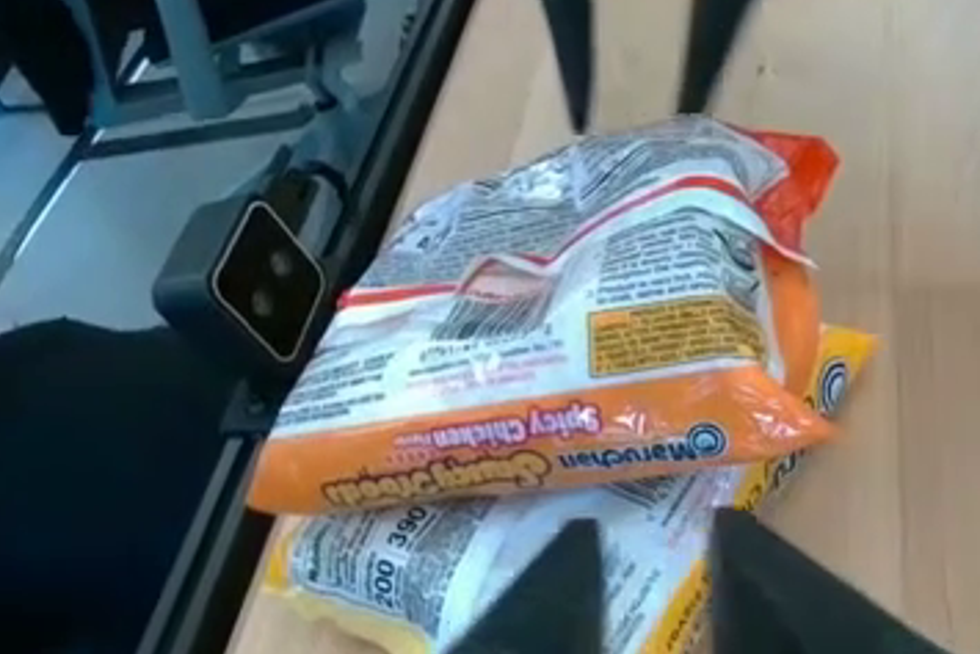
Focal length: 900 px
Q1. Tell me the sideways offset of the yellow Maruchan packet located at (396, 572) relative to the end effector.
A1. Looks like 5.0cm to the left.

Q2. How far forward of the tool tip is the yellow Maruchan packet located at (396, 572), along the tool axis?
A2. I'd say 9.1cm.

